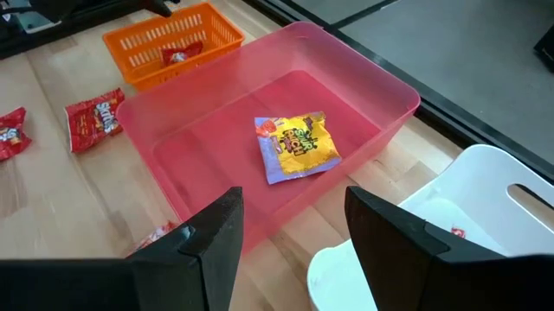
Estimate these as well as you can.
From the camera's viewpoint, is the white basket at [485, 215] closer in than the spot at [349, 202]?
No.
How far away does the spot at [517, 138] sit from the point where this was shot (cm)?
Depth: 140.9 cm.
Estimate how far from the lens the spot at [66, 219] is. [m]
Roughly 0.277 m from the viewpoint.
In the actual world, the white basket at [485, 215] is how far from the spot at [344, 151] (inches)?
5.7 in or so.
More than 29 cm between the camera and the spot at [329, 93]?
Yes.
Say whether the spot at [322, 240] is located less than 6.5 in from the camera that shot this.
No.
